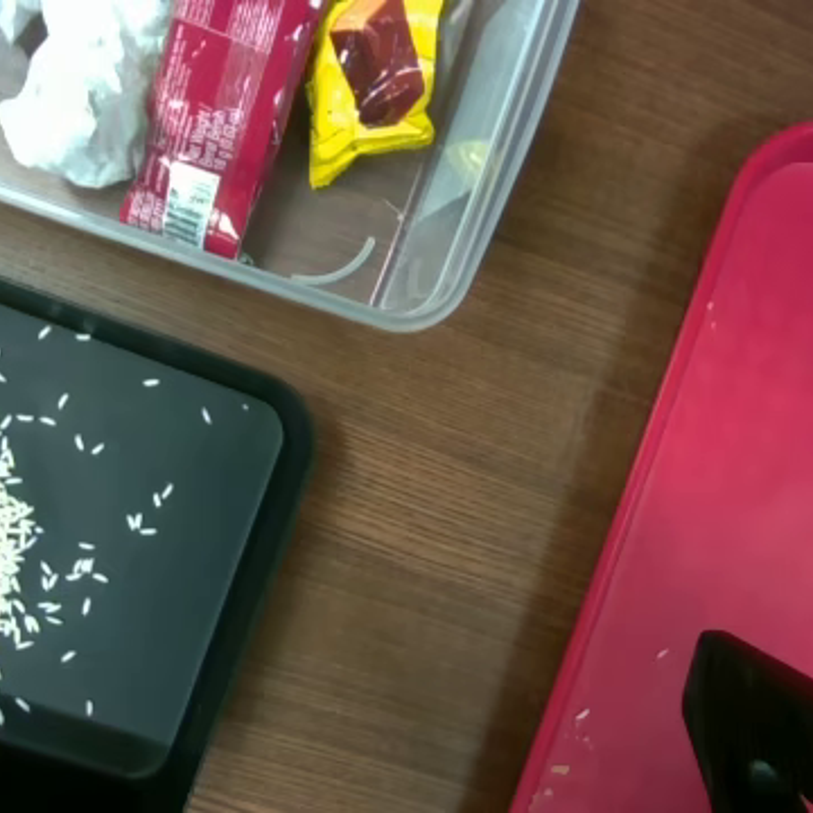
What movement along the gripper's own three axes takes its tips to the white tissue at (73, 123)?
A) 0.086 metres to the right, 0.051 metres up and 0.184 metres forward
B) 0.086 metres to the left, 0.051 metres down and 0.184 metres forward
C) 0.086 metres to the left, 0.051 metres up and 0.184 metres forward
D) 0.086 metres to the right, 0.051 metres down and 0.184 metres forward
C
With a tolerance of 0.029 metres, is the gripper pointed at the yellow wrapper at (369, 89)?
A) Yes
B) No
B
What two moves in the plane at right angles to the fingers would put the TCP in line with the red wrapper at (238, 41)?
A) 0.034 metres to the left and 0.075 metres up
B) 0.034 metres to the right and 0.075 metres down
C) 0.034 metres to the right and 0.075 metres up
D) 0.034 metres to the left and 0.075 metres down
A
